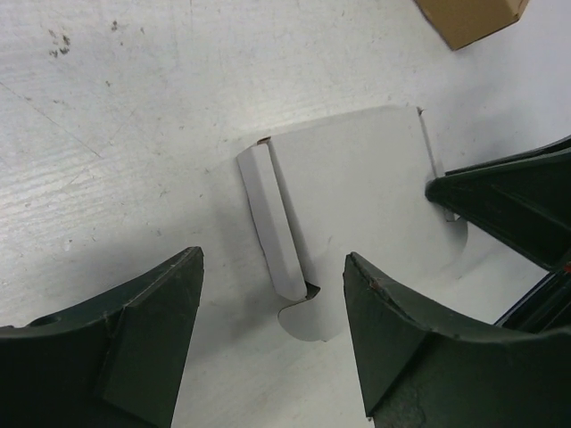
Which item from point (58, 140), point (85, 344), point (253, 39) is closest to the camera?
point (85, 344)

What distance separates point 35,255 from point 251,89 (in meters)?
0.13

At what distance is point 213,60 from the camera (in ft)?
0.61

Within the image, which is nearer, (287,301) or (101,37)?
(101,37)

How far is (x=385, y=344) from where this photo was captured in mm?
88

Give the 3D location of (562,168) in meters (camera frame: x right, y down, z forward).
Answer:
(0.139, -0.024, 0.173)

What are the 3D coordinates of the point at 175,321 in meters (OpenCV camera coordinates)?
(-0.036, 0.034, 0.116)

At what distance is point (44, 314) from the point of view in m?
0.14

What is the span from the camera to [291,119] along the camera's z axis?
0.21 m

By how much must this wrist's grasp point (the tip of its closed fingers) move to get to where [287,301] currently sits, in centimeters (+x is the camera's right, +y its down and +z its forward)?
(0.7, 3.1, 5.1)

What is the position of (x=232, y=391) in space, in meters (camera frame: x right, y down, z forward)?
(-0.027, 0.091, 0.182)

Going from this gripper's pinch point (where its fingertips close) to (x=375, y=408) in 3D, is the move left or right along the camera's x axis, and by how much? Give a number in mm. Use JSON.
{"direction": "right", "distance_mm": 31}

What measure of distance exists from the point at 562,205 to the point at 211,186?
0.590 feet

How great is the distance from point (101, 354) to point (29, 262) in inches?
3.90

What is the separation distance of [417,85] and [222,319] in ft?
0.72

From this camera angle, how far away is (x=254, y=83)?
19.8 cm

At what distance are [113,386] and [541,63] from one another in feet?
1.51

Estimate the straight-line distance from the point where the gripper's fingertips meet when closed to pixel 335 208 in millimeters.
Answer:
52

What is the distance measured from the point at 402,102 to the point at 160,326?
0.23 metres

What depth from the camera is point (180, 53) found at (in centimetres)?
17.8

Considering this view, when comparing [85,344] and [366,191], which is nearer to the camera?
[85,344]

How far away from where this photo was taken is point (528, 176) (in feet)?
0.60

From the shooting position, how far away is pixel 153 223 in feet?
0.55

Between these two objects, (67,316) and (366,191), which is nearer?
(67,316)

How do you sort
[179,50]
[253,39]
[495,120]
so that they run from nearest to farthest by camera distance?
[179,50] < [253,39] < [495,120]

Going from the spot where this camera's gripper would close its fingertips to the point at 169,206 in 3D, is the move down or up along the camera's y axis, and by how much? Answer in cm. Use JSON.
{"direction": "up", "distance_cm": 2.3}

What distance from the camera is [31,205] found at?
0.14 metres
